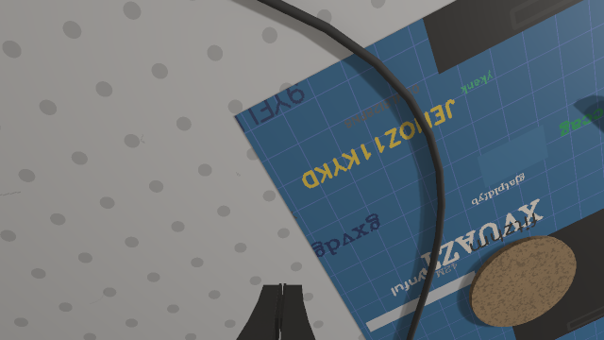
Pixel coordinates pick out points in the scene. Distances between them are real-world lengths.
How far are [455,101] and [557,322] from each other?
250mm

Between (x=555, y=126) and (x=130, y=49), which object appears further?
(x=555, y=126)

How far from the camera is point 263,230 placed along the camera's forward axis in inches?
9.64

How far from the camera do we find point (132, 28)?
184 mm

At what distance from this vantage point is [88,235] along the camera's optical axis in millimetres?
226

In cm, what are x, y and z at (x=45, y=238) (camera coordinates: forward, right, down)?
(22.2, -15.4, 4.1)

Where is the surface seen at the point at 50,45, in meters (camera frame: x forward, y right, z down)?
(0.181, -0.123, -0.061)

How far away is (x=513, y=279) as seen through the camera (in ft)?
0.972

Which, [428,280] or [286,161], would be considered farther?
[428,280]

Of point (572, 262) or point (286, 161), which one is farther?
point (572, 262)

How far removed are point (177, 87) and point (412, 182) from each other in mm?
158

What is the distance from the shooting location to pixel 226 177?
0.225m

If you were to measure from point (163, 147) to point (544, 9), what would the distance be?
0.762 ft

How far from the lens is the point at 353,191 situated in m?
0.243

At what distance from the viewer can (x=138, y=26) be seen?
0.184 meters

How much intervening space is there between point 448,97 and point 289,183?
0.365ft

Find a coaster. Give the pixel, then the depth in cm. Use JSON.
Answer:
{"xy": [522, 280], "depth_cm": 29.9}

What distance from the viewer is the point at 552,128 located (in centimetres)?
24.8
